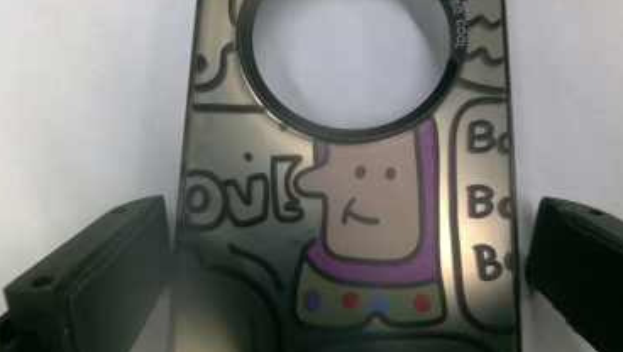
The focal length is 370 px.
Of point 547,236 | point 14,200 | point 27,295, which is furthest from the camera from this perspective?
point 14,200

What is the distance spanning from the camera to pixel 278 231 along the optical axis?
0.277ft

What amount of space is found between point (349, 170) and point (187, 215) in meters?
0.038

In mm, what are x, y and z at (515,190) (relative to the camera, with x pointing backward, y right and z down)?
(-84, 47, 3)

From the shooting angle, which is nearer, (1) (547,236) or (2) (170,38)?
(1) (547,236)

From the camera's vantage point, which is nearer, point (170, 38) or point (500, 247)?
point (500, 247)

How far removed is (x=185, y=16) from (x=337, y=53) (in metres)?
0.044

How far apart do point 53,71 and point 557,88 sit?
5.41 inches

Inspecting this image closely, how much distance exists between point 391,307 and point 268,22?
0.081 meters

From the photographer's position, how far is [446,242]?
3.26 inches

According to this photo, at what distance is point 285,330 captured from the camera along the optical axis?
0.266 ft

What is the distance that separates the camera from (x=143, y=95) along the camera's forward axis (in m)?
0.101

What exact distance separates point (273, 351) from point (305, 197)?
0.035 meters

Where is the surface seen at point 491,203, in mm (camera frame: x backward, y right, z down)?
(-83, 41, 6)

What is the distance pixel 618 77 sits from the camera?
0.097 m

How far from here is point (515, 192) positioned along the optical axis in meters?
0.084

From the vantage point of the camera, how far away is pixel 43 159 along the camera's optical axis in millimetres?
99

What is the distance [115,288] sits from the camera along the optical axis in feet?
0.207

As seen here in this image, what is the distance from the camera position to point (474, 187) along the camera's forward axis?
84 mm

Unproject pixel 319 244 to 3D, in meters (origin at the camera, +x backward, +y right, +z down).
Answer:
(-0.084, 0.002, 0.016)

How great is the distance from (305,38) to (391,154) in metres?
0.042

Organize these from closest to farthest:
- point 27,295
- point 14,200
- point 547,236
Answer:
point 27,295 → point 547,236 → point 14,200
